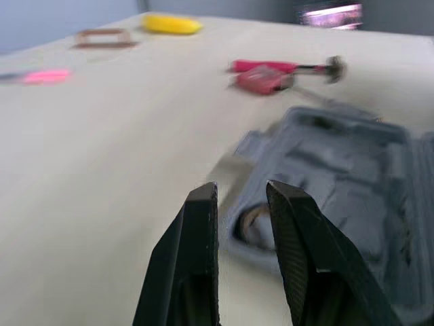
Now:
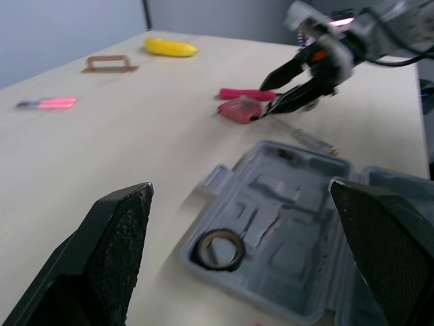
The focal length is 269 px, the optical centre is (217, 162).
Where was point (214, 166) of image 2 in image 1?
[242, 134]
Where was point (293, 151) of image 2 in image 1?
[333, 119]
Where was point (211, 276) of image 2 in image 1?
[263, 260]
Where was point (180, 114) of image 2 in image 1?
[191, 86]
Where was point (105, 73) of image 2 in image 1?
[101, 49]
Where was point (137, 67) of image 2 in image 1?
[137, 43]
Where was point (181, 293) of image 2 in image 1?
[225, 283]
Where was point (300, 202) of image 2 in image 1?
[354, 172]
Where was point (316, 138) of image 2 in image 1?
[352, 108]
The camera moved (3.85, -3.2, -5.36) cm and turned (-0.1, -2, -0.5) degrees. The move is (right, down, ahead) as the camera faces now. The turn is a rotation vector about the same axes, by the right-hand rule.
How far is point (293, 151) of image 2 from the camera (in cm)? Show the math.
Match in image 1: (333, 119)
Lens distortion: small
With the camera's turn undone = (333, 119) rotated by (0.1, 2, 0.5) degrees = (345, 119)
Parallax in x = 345 - 293 = 52 px
Pixels from centre = 345 - 217 = 128 px
Depth = (focal length * move right - pixels from centre * move ahead) / parallax = (269 * 3.85 - 128 * (-5.36)) / 52 = (1035.65 - (-686.08)) / 52 = 1721.73 / 52 = 33.1 cm
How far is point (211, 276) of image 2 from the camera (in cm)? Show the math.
Match in image 1: (263, 260)
Lens distortion: small
With the camera's turn undone = (263, 260) rotated by (0.1, 2, 0.5) degrees = (272, 261)
Parallax in x = 272 - 211 = 61 px
Pixels from centre = 272 - 217 = 55 px
Depth = (focal length * move right - pixels from centre * move ahead) / parallax = (269 * 3.85 - 55 * (-5.36)) / 61 = (1035.65 - (-294.8)) / 61 = 1330.45 / 61 = 21.8 cm
